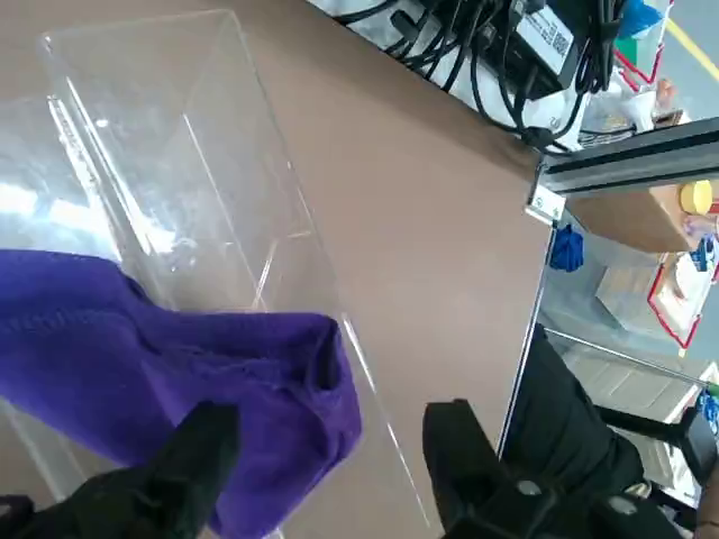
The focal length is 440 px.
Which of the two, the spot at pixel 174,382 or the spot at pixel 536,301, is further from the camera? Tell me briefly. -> The spot at pixel 536,301 lies farther out.
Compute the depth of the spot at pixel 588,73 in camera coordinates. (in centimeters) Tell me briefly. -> That's 50.1 centimeters.
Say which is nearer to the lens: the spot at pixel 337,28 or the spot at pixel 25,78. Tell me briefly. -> Pretty sure it's the spot at pixel 25,78.
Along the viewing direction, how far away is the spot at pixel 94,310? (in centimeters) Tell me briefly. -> 21.1 centimeters.
